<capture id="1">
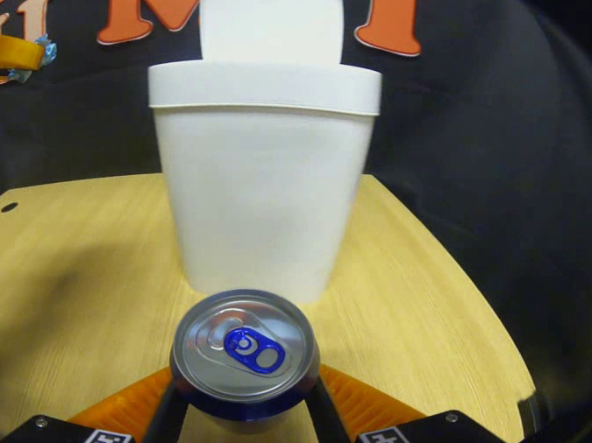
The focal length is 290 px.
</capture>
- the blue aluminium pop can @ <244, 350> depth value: 9.7 cm
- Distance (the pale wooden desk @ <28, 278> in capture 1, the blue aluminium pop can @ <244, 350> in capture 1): 40.4 cm
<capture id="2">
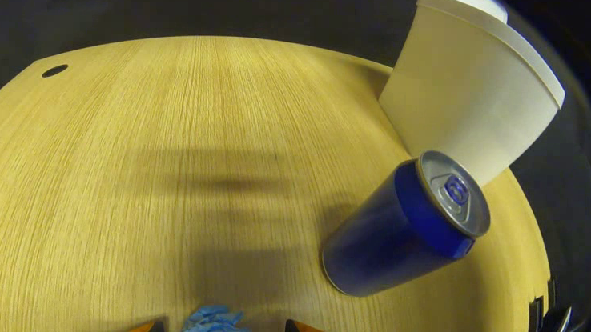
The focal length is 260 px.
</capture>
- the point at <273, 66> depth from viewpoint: 38.3 cm
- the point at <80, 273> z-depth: 11.1 cm
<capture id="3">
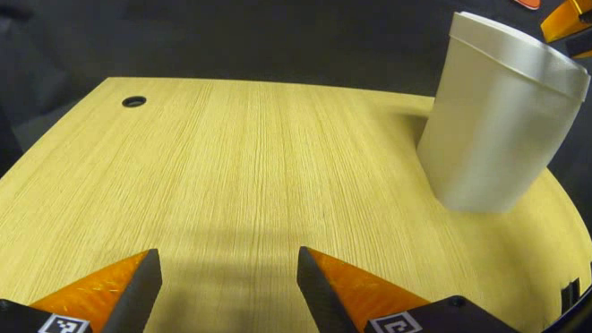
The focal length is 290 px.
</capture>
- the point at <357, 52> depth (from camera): 57.1 cm
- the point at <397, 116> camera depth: 56.9 cm
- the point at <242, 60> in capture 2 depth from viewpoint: 37.1 cm
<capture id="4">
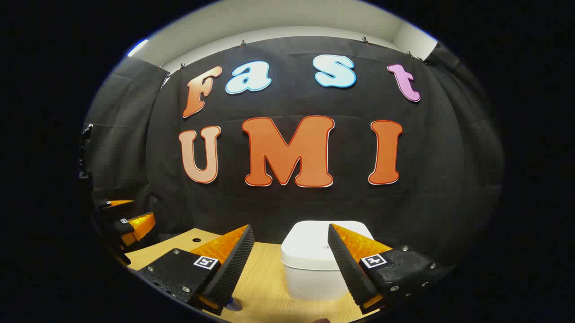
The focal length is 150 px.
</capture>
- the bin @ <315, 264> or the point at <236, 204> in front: the bin @ <315, 264>
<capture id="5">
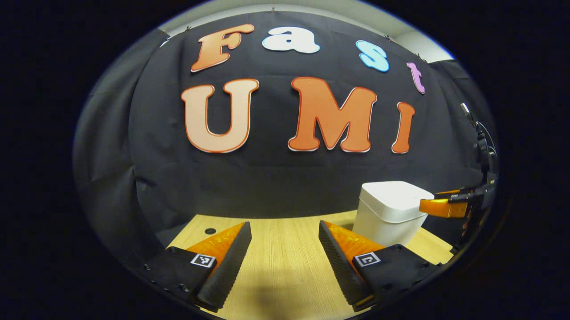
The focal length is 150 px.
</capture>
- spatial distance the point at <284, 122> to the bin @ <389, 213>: 44.7 cm
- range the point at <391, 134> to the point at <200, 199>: 94.8 cm
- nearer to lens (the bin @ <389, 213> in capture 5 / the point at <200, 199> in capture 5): the bin @ <389, 213> in capture 5
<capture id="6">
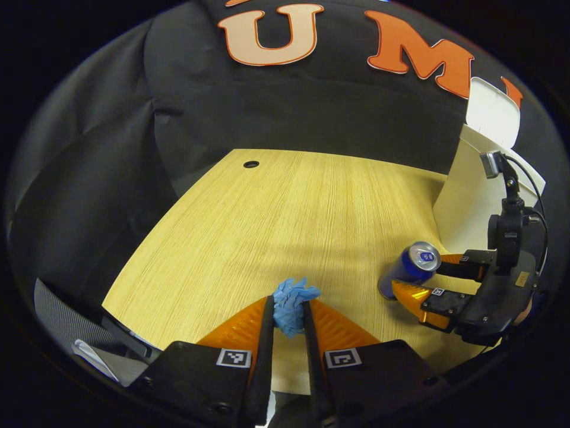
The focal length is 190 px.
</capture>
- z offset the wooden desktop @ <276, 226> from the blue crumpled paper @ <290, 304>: 25.5 cm
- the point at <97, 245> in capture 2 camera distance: 12.9 cm
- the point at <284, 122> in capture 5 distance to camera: 48.1 cm
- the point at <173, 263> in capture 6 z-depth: 30.7 cm
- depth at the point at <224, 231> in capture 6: 37.0 cm
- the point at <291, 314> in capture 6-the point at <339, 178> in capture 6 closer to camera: the point at <291, 314> in capture 6
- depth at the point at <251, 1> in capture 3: 46.1 cm
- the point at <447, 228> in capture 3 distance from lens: 33.7 cm
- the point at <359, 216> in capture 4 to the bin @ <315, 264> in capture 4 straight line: 42.9 cm
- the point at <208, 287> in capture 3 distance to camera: 23.4 cm
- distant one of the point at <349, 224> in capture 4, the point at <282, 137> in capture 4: the point at <282, 137> in capture 4
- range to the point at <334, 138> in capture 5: 50.5 cm
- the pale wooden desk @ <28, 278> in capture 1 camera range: 26.5 cm
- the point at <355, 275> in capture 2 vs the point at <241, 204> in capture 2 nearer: the point at <355, 275> in capture 2
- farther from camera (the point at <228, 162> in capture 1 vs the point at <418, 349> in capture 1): the point at <418, 349> in capture 1
